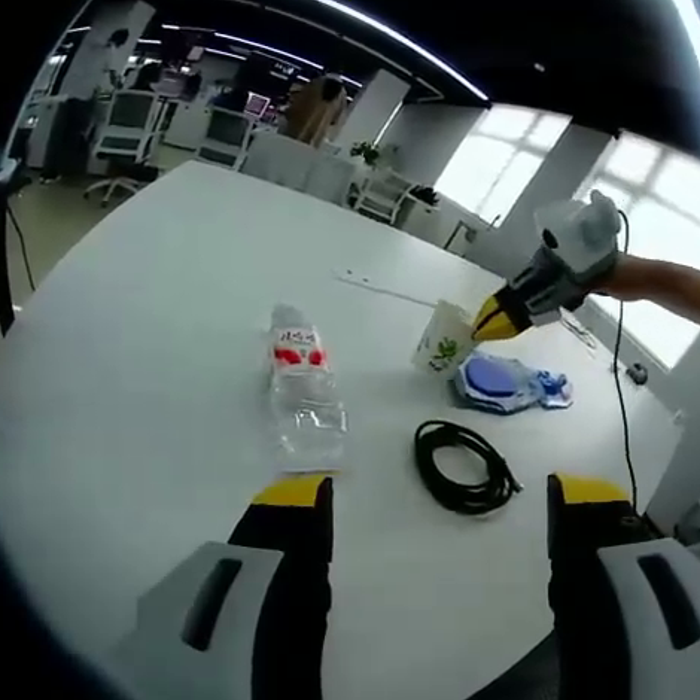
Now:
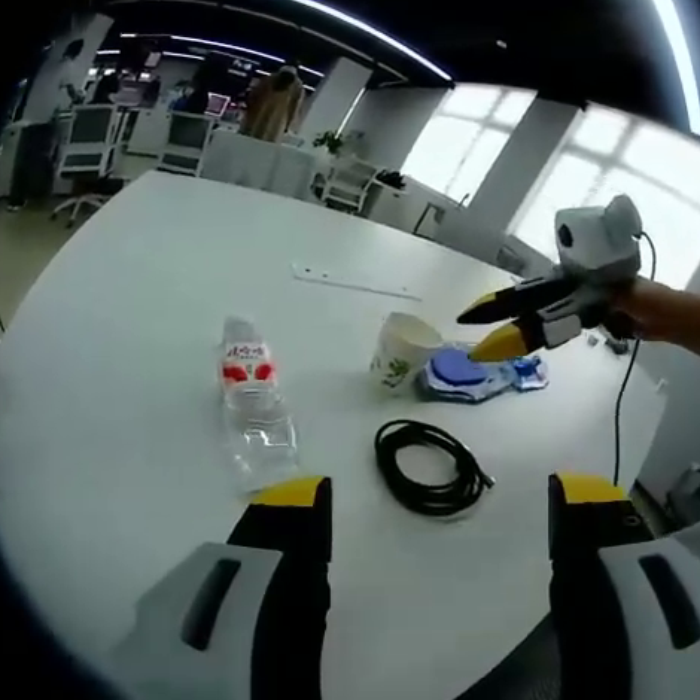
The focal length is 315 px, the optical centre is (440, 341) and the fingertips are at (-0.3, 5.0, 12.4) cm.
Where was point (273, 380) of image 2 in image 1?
[324, 366]
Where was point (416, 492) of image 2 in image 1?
[450, 489]
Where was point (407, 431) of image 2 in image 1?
[443, 431]
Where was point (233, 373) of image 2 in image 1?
[286, 355]
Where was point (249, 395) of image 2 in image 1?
[300, 378]
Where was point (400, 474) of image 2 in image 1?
[437, 471]
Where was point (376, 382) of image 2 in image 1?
[420, 369]
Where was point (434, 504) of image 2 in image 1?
[466, 502]
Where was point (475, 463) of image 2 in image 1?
[506, 468]
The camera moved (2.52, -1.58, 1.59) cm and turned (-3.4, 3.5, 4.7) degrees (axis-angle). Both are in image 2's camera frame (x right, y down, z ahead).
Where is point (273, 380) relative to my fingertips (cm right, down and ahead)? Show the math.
Match in image 1: (324, 366)
Lens distortion: too large to triangulate
Estimated depth ≈ 22.3 cm
Right of the camera ≈ -13.3 cm
Down from the camera ≈ 3.1 cm
Offset = (right, down, depth) − fingertips = (-13.3, 3.1, 22.3) − (-0.3, 5.0, 12.4) = (-13.0, -1.9, 9.9) cm
Would closing now pinch that exact spot? no
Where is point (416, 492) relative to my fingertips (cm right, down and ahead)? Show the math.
Match in image 1: (450, 489)
Lens distortion: too large to triangulate
Estimated depth ≈ 25.7 cm
Right of the camera ≈ -2.2 cm
Down from the camera ≈ 13.5 cm
Offset = (right, down, depth) − fingertips = (-2.2, 13.5, 25.7) − (-0.3, 5.0, 12.4) = (-1.9, 8.5, 13.3) cm
Would closing now pinch that exact spot? no
